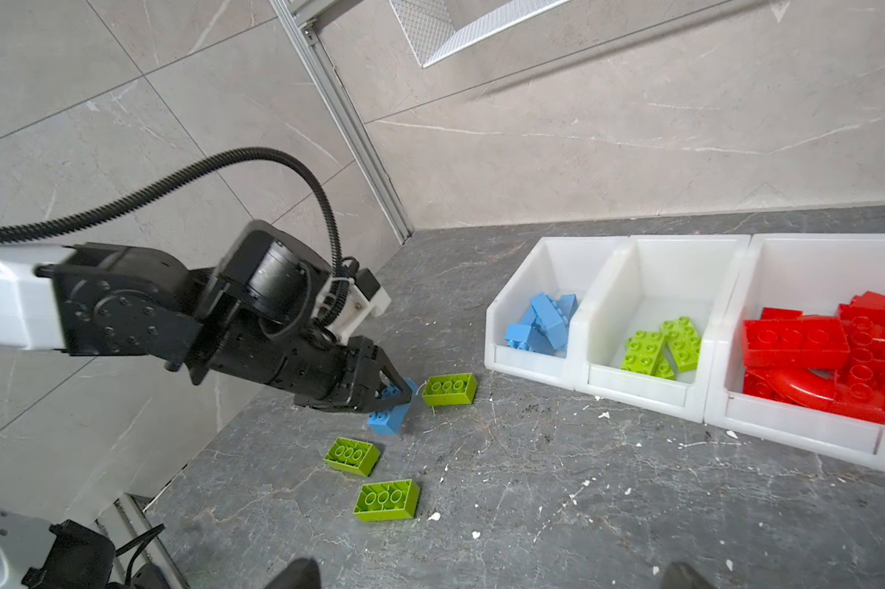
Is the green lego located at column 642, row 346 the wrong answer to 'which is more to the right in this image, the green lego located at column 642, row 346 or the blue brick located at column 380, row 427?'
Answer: No.
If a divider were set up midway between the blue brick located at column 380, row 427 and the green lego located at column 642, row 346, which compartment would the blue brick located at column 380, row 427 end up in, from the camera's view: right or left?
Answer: Left.
